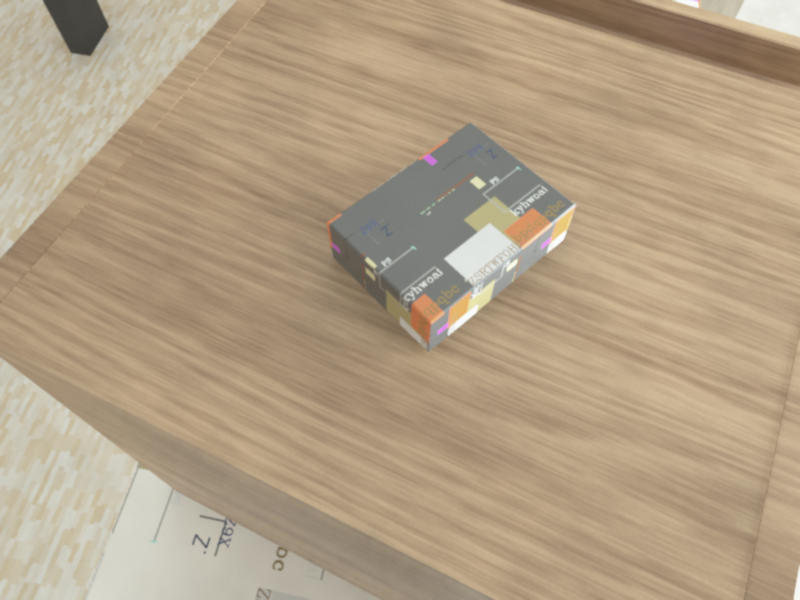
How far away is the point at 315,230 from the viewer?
32.8cm

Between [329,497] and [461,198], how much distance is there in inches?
5.64

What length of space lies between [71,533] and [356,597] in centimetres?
82.1

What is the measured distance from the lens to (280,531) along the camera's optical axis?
1.440 ft

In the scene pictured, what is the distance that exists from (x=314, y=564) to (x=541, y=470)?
359mm

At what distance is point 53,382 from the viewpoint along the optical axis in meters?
0.318

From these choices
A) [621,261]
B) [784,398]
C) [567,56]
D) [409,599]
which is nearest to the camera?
[784,398]

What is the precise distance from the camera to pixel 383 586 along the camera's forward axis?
1.406 ft

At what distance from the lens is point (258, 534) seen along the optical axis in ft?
1.883

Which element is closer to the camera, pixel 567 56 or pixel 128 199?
pixel 128 199

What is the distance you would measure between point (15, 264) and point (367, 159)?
0.595ft

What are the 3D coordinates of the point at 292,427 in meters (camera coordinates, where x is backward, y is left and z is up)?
(-0.279, 0.046, -0.054)

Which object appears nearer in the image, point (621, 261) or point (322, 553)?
point (621, 261)

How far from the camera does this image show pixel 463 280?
0.280m

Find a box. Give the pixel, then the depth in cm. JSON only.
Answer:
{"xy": [449, 233], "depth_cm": 29.2}

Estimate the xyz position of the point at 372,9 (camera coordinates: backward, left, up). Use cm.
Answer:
(-40.9, 1.7, 18.1)

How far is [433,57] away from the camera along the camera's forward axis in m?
0.388

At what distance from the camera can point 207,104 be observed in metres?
0.369
